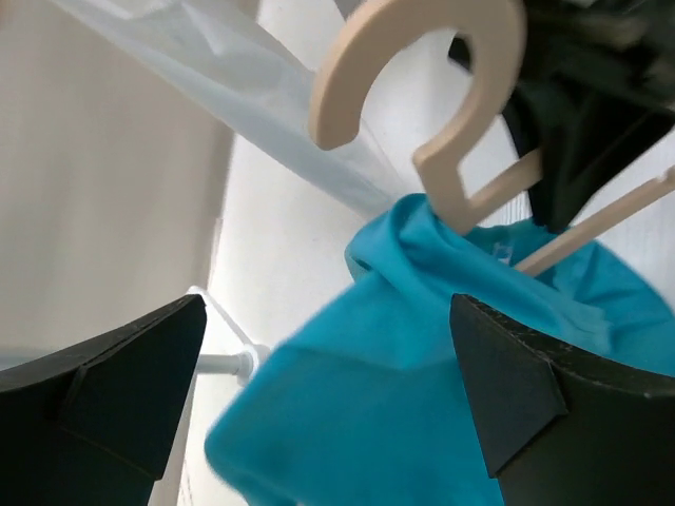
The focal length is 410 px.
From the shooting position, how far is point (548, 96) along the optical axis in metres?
0.168

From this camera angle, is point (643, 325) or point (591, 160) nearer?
point (591, 160)

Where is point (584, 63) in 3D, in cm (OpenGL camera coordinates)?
(9.1, 7.3, -15.2)

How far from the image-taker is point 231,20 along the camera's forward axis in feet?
1.019

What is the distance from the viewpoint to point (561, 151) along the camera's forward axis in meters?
0.190

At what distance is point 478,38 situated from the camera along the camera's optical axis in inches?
5.20

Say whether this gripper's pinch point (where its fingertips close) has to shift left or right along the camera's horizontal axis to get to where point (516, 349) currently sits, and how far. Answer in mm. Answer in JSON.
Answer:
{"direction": "right", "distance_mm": 46}

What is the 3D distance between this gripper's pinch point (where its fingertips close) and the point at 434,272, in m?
0.064

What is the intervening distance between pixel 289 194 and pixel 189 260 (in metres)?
0.219

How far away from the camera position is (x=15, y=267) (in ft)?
1.670

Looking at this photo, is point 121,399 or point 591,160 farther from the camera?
point 591,160

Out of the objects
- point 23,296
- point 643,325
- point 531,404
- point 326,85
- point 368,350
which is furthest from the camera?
point 23,296

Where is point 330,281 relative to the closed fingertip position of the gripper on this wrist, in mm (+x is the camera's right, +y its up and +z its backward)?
(-7, -14, -384)

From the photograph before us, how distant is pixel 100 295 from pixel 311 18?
53.5cm

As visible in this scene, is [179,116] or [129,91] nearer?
[129,91]

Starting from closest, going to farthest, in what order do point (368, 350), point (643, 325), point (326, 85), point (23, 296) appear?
point (326, 85), point (368, 350), point (643, 325), point (23, 296)

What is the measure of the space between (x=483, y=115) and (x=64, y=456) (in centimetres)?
16.1

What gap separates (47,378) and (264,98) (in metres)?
0.285

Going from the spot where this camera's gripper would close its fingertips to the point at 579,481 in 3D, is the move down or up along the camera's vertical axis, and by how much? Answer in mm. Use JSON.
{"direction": "down", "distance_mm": 23}

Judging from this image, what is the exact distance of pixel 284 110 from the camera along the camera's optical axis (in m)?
0.336

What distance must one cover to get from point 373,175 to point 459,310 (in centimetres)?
31.6

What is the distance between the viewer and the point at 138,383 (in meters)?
0.104

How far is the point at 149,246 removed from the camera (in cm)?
63.9

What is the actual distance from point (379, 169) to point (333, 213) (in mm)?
112

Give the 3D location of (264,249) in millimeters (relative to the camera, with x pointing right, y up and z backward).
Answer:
(-115, 14, -621)

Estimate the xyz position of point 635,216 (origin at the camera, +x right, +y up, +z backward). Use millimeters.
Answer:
(254, 36, -351)

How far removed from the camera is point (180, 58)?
265 millimetres
